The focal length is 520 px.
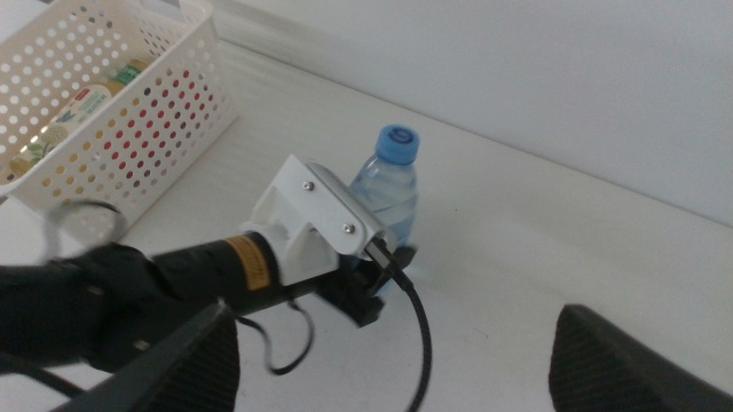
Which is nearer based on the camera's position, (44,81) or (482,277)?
(482,277)

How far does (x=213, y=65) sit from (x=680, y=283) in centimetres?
50.9

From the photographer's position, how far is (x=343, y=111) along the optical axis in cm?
62.9

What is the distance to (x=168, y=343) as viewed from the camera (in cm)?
9.6

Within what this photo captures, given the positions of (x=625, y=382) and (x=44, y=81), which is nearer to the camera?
(x=625, y=382)

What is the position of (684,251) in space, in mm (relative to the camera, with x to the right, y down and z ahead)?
(302, 44, 495)

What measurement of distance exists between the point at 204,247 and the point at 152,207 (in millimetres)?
272

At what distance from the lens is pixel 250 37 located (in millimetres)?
704

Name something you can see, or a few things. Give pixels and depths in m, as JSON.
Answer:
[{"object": "yellow-liquid bottle", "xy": [80, 105], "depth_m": 0.610}]

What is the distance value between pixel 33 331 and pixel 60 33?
0.444 meters

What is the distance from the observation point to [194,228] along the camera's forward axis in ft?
1.827

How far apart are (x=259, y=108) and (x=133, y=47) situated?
0.181 meters

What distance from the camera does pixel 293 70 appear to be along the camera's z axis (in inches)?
26.51

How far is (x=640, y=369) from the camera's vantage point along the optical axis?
0.086 m

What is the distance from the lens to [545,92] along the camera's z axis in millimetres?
506

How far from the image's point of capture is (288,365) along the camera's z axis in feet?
1.540

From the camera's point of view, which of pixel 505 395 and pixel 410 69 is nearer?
pixel 505 395

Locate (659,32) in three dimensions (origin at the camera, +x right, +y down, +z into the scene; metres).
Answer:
(0.224, -0.132, 0.398)
